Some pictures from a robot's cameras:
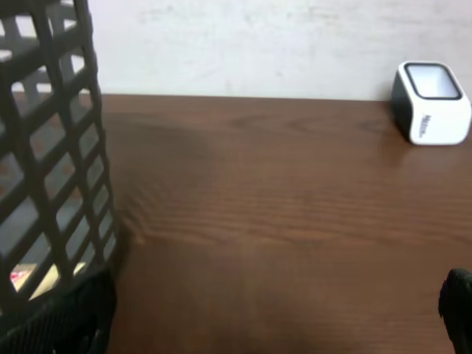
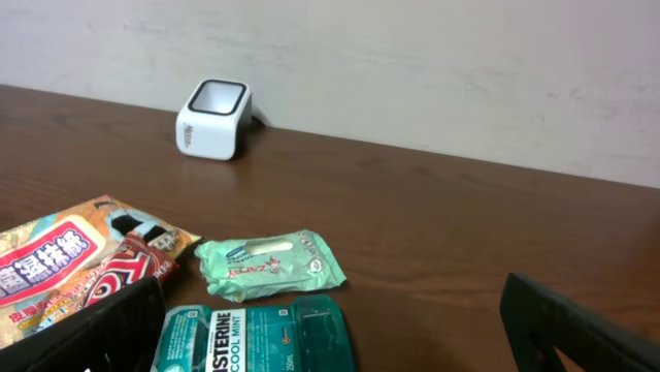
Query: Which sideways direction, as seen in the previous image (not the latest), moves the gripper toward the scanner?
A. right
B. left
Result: A
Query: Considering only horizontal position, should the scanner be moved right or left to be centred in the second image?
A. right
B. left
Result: A
